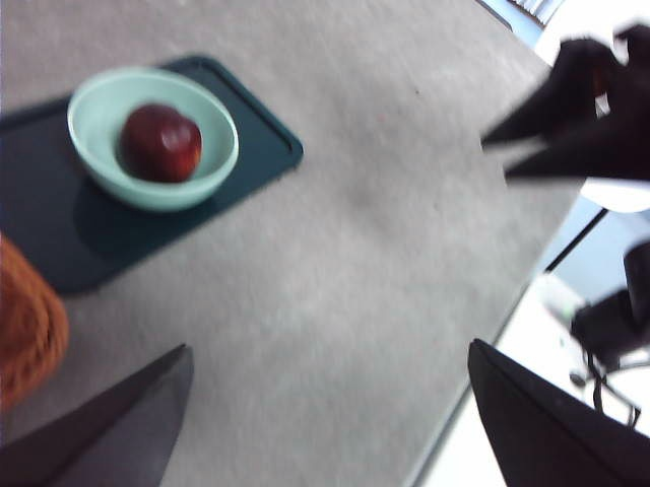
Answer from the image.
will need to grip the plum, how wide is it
6.1 cm
